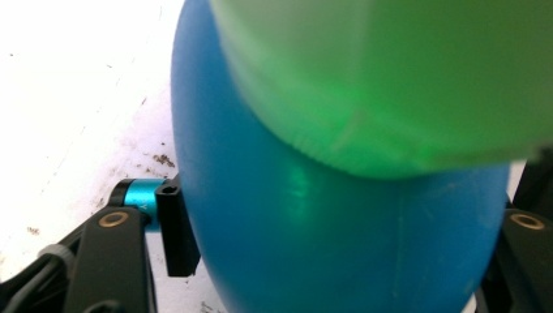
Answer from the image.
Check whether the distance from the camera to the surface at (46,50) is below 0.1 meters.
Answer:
No.
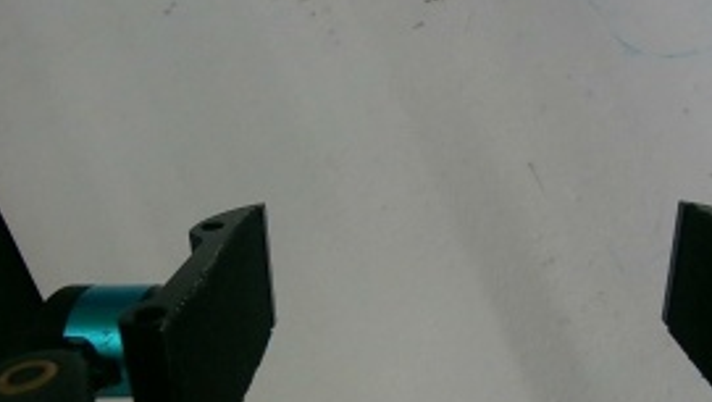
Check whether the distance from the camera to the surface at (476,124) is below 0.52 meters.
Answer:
Yes.
